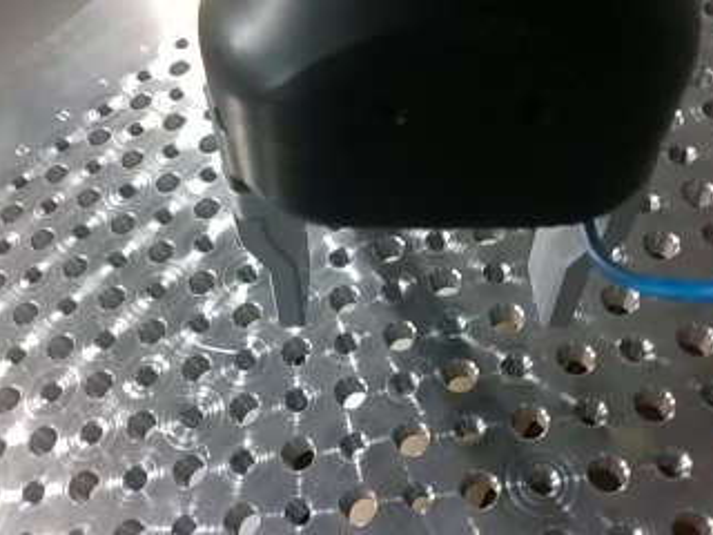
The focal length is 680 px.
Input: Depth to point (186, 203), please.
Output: 0.221 metres
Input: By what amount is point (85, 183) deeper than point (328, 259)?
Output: 0.039 metres
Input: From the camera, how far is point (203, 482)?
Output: 0.168 metres
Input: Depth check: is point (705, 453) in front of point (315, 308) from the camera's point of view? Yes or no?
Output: yes
